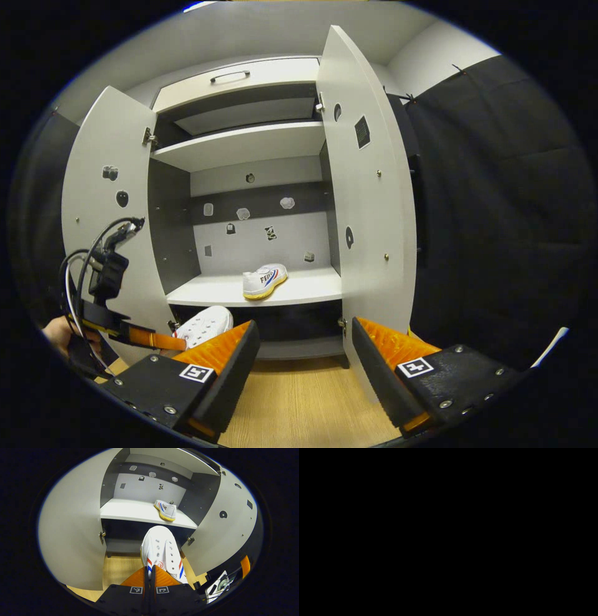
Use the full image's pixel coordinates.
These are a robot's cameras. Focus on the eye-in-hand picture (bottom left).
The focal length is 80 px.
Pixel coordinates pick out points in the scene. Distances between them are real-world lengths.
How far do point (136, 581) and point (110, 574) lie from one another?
0.37m

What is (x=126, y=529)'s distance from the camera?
0.47 metres

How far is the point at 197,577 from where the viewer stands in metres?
0.38

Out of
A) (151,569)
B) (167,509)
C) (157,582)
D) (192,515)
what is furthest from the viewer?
(192,515)

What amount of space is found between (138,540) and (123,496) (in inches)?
13.77

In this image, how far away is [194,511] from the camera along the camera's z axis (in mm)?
396

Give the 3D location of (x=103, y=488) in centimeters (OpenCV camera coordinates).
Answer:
(-18.8, -19.9, 20.7)

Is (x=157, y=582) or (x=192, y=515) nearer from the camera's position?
(x=157, y=582)

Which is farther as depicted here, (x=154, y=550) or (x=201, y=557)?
(x=201, y=557)

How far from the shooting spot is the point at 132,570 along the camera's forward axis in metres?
0.38

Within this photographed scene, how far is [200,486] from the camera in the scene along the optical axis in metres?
0.31

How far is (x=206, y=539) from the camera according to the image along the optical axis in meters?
0.31

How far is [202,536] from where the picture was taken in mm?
341

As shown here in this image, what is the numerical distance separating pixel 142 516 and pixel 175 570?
0.758 ft

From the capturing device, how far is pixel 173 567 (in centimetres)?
12.2

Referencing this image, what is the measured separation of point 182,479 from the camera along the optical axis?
385mm

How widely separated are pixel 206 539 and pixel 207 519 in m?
0.12

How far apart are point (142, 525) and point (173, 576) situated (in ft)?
1.54

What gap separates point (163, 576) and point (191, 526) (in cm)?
34.9

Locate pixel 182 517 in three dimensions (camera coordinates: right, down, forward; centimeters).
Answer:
(19.5, -10.1, 40.9)

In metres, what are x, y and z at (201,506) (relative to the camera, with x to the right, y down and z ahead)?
(0.305, -0.171, 0.339)

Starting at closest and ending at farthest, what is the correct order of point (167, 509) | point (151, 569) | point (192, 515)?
point (151, 569) < point (167, 509) < point (192, 515)
